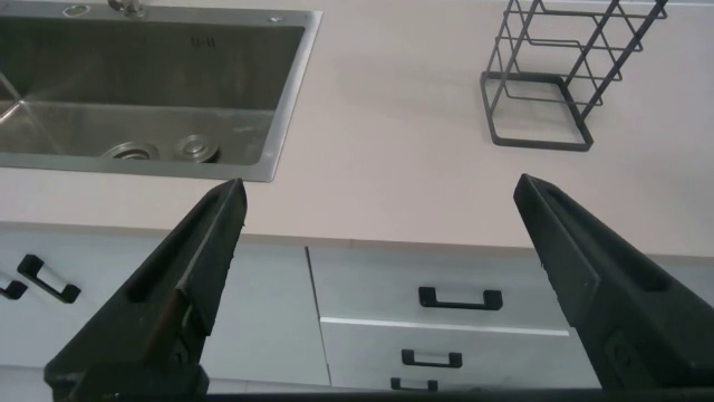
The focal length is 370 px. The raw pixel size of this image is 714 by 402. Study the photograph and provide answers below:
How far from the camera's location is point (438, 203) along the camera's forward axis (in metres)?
0.39

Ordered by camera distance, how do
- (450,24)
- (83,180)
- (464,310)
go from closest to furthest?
(83,180) → (464,310) → (450,24)

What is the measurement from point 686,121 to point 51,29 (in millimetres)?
1068

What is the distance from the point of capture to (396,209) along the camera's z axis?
0.38m

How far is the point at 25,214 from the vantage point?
1.219 feet

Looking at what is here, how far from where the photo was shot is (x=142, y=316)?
0.07 metres

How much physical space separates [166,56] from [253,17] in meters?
0.19

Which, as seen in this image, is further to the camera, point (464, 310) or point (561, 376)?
point (561, 376)

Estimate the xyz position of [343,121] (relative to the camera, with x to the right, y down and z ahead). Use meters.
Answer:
(-0.019, -0.111, 0.477)

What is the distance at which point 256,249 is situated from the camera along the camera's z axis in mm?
397

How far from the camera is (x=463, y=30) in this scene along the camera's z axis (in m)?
0.66

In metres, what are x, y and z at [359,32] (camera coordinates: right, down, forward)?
(0.004, -0.308, 0.645)

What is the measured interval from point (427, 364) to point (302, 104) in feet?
1.55

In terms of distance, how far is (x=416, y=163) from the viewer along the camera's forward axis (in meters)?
0.43

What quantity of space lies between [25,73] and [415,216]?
2.831ft

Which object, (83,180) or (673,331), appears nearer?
(673,331)

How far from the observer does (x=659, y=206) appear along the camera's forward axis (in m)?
0.40

